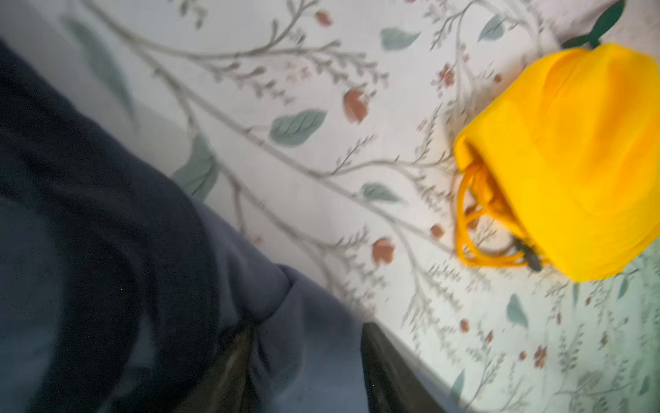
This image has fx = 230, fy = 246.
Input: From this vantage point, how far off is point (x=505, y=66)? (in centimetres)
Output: Its depth is about 16.1 cm.
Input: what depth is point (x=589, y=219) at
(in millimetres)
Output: Its depth is about 165 mm.
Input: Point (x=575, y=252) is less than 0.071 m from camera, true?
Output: no
